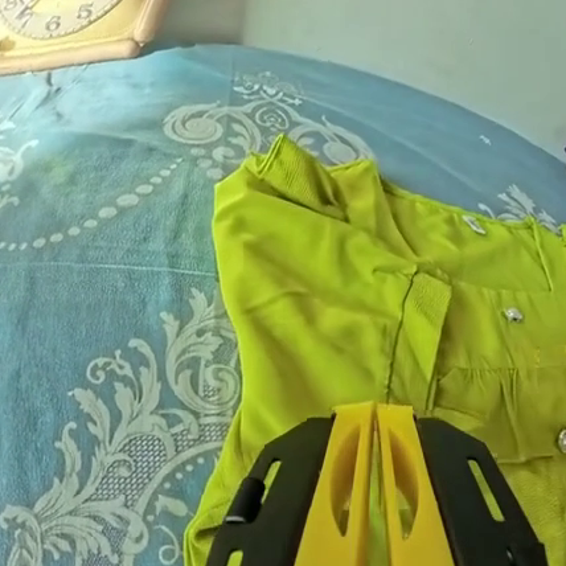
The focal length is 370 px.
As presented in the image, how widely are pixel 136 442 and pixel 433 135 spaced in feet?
2.039

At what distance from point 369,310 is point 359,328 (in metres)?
0.022

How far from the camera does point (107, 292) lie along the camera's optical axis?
285 mm

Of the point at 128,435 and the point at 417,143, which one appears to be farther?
the point at 417,143

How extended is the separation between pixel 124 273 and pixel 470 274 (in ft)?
1.083

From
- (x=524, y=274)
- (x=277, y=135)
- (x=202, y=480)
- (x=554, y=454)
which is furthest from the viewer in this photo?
(x=277, y=135)

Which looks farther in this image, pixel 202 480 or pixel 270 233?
pixel 270 233

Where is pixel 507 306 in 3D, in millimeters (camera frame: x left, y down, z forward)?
(-236, 11, 355)

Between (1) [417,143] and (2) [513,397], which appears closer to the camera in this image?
(2) [513,397]

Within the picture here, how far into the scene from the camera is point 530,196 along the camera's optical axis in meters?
0.581

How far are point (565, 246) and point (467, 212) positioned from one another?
0.185 meters

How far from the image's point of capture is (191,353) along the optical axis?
0.854 feet

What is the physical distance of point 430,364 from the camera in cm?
26.3

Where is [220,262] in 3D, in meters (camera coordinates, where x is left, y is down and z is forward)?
(0.048, -0.017, 0.297)

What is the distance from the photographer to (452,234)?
411mm

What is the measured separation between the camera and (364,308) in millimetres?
281

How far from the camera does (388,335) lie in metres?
0.269

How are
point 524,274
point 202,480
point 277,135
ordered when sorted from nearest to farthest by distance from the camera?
point 202,480 < point 524,274 < point 277,135

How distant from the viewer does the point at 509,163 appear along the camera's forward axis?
0.640 m

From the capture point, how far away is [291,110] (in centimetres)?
53.6

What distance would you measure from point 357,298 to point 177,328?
5.35 inches

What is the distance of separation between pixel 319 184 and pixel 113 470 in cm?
28.0

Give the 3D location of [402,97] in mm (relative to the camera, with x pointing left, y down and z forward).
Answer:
(-203, -372, 681)
